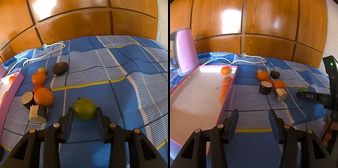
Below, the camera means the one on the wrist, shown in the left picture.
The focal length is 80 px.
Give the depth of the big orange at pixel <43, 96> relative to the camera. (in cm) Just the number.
12.9

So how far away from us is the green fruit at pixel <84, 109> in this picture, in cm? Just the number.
10.8

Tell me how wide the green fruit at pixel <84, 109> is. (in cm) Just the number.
3.3

